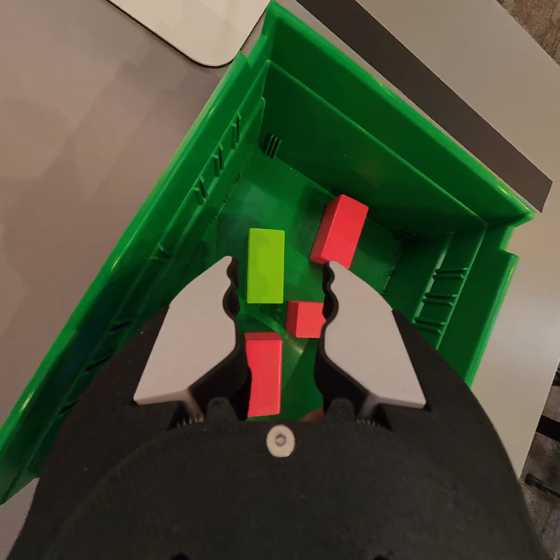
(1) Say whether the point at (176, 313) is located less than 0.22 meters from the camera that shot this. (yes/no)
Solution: yes
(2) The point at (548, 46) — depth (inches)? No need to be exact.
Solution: 51 inches
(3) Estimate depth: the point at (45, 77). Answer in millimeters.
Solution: 184 millimeters
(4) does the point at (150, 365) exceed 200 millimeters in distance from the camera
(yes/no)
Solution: no
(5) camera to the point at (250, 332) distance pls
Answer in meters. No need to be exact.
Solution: 0.22 meters
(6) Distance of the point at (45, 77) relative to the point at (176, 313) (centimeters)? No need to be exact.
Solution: 24 centimeters
